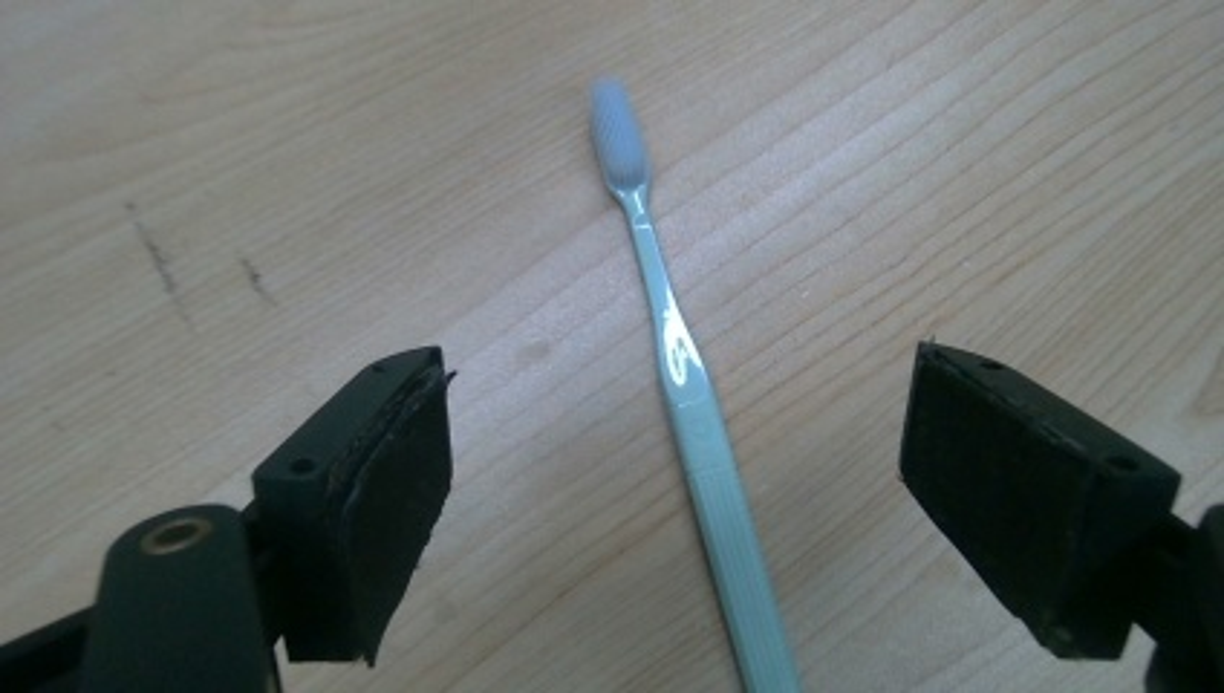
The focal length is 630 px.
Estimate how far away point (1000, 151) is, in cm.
17.0
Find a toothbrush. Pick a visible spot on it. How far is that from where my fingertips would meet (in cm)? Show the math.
Where the fingertips would meet: at (665, 388), depth ≈ 11.4 cm
Toothbrush: at (688, 420), depth ≈ 15.7 cm
Forward = object depth - fingertip depth = 15.7 - 11.4 = 4.3 cm
Right of the fingertips ≈ 0.9 cm
Down from the fingertips ≈ 1.1 cm
Straight-line distance = √(forward² + right² + down²) = √(4.3² + 0.9² + 1.1²) = 4.5 cm
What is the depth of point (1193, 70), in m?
0.17
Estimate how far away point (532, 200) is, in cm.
17.2
